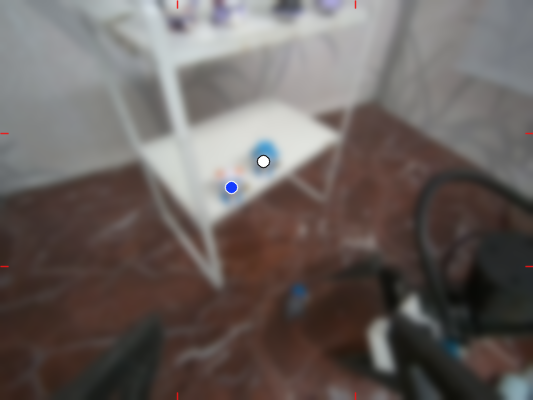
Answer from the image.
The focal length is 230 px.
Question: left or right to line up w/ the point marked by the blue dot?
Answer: Going by the photo, left.

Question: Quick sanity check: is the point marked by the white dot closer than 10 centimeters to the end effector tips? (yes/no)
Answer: no

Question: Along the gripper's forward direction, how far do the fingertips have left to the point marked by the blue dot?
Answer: Around 18.7 centimeters to go.

